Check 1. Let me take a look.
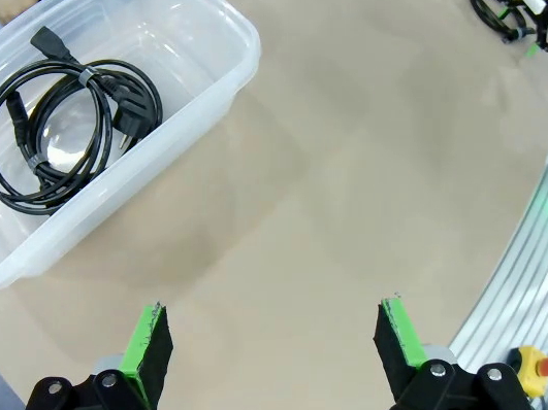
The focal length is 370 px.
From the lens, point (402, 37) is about 501 millimetres away.
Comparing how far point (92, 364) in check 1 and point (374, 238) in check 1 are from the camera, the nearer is point (92, 364) in check 1.
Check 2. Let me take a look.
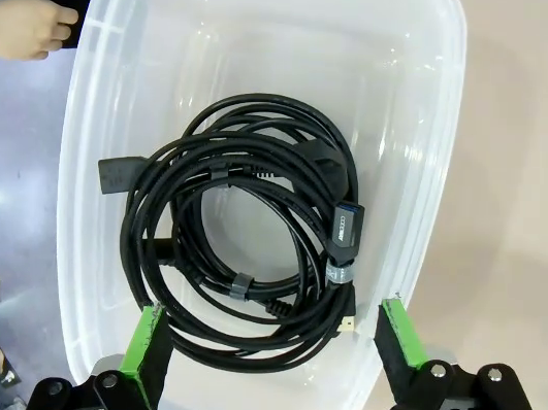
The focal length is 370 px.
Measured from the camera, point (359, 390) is 193 millimetres away.
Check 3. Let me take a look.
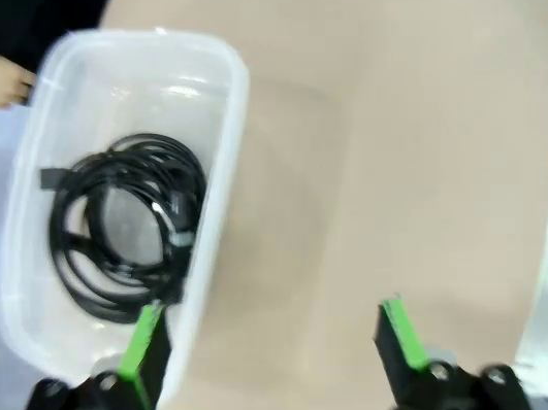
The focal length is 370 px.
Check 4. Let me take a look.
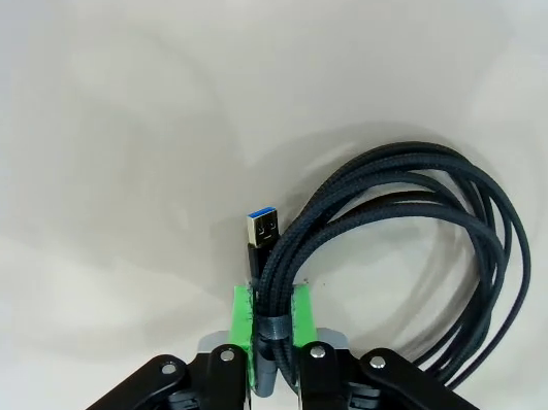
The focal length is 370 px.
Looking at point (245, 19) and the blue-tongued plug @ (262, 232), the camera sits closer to point (245, 19).
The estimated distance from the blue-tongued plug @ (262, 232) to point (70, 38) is 110 millimetres.
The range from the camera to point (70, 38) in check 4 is 119 millimetres.
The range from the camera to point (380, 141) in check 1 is 441 millimetres.
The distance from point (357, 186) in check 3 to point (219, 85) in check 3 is 177 millimetres.
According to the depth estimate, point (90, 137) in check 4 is 133 millimetres from the camera.
